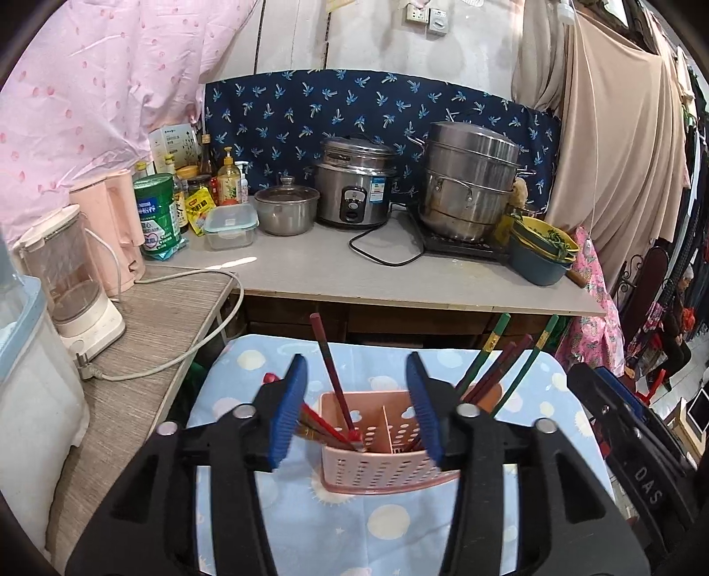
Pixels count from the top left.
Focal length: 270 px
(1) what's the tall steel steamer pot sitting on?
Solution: a flat black cooker
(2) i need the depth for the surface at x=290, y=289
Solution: 54.1 centimeters
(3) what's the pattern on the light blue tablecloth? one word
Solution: Dots
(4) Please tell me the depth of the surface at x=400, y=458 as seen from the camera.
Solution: 18.9 centimeters
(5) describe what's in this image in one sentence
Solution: A black gripper with blue fingertips is over a small table holding a pink perforated basket of chopsticks and utensils, with a cluttered kitchen counter of pots and appliances behind it.
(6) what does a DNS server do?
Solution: It translates domain names into IP addresses so computers can find each other on a network.
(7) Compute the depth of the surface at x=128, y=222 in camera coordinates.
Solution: 36.3 centimeters
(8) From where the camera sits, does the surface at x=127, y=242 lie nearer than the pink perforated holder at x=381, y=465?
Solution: no
